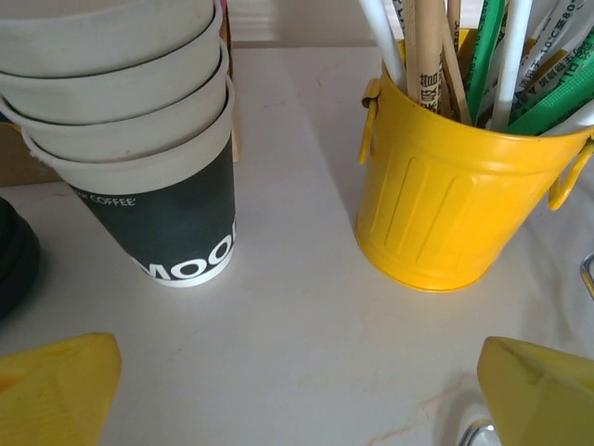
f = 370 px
is the yellow bucket at [455, 195] nearer to camera compared to pixel [153, 19]
(yes/no)
no
is pixel [464, 407] nearer to camera compared to pixel [554, 269]
(yes/no)
yes
is pixel [525, 431] nearer to camera compared to pixel [563, 156]
(yes/no)
yes
is pixel [258, 250] nearer to camera compared to pixel [240, 136]
(yes/no)
yes
Kindly provide the distance between the yellow bucket at [455, 195] and pixel [563, 156]. Report lengths in centimeters.
4.2
